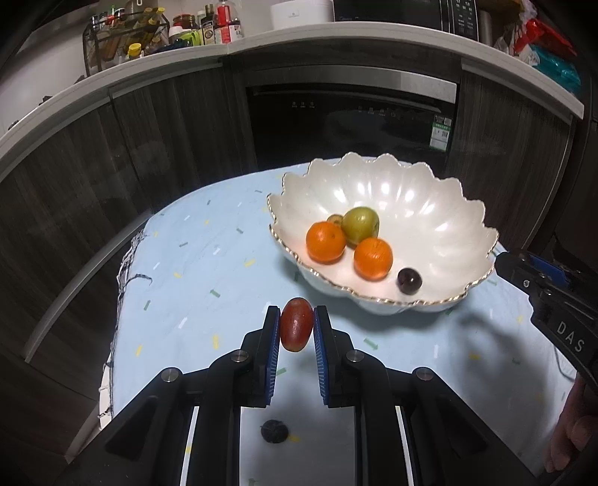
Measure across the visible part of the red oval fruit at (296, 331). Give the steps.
Physical span ≈ 3.0 cm
Opposite edges: (295, 352), (298, 297)
Span in pixels = sqrt((298 - 295)^2 + (352 - 297)^2) = 55 px
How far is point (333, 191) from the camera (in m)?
0.34
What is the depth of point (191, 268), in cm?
28.0
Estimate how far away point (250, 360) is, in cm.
7.3
